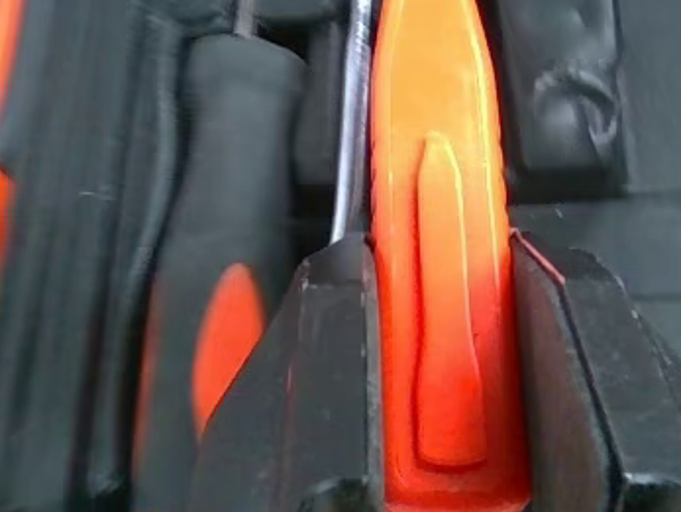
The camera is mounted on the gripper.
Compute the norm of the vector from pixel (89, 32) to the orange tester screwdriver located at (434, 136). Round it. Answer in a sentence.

The orange tester screwdriver located at (434, 136) lies at a distance from pixel (89, 32) of about 0.08 m.

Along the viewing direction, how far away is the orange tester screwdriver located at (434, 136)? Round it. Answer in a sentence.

Along the camera's viewing axis, the orange tester screwdriver located at (434, 136) is 0.10 m out.

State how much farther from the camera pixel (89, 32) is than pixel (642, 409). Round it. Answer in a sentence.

Along the optical axis, pixel (89, 32) is offset behind pixel (642, 409) by 0.08 m.

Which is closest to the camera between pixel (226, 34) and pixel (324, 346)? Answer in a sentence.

For pixel (226, 34) versus pixel (324, 346), closer to the camera is pixel (324, 346).

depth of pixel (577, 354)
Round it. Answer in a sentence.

Looking through the camera, pixel (577, 354) is about 0.07 m away.

